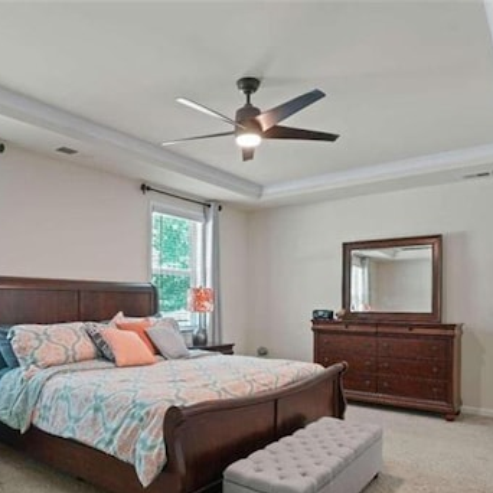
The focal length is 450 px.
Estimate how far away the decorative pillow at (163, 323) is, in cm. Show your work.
Edges: (151, 320), (179, 325)
Actual size ≈ 28.3 cm
Size in pixels = √((179 - 151)² + (325 - 320)²) = 28 px
Distance = focal length · actual size / size in pixels = 450 · 28.3 / 28 = 454.8 cm
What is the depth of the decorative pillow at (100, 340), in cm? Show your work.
Edges: (85, 322), (114, 362)
Actual size ≈ 41.4 cm
Size in pixels = √((114 - 85)² + (362 - 322)²) = 49 px
Distance = focal length · actual size / size in pixels = 450 · 41.4 / 49 = 380.2 cm
